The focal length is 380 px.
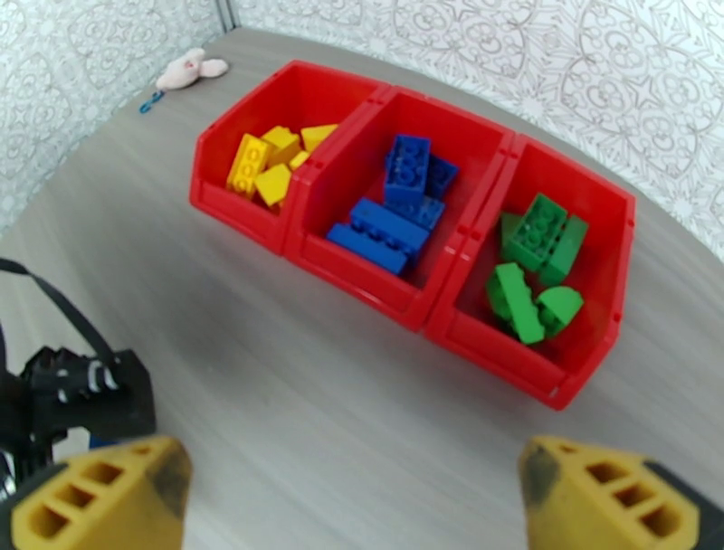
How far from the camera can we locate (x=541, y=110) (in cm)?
40.4

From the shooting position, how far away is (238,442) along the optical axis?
0.25 meters

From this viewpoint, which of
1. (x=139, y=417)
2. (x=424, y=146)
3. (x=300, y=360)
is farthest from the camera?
(x=424, y=146)

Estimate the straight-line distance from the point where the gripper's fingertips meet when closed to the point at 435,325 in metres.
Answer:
0.17

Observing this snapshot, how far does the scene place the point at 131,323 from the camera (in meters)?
0.30

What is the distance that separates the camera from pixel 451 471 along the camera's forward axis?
23.8 centimetres

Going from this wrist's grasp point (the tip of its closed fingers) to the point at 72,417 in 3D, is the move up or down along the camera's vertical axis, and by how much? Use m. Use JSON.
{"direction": "down", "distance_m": 0.025}

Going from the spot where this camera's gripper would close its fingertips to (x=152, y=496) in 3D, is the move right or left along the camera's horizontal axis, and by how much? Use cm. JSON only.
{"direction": "left", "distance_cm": 5.1}

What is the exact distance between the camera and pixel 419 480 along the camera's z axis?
0.24 metres

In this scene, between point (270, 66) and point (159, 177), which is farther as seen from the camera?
point (270, 66)

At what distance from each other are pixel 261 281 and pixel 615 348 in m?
0.32

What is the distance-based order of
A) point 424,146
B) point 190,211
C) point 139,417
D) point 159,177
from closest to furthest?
point 139,417
point 424,146
point 190,211
point 159,177

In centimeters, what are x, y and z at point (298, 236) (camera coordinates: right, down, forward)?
(-4.5, -3.0, 27.8)

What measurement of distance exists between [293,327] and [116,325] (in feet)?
0.59

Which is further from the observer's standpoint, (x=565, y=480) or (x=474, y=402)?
(x=474, y=402)

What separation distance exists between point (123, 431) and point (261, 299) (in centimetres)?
16.9

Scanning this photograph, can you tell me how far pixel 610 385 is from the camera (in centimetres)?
25.4

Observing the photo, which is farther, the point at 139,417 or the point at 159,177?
the point at 159,177

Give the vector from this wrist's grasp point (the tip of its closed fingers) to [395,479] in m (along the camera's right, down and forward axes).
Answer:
(0.023, 0.094, 0.148)

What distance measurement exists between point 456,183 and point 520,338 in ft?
0.55

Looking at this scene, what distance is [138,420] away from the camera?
158 mm

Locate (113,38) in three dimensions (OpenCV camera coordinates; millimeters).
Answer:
(-427, -413, 433)

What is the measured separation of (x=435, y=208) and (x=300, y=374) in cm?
17.4

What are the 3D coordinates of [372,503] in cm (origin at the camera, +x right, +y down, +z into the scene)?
(0.9, 15.9, 23.1)

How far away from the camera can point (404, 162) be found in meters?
0.31

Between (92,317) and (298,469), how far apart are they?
254 millimetres

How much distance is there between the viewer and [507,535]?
20.9 centimetres
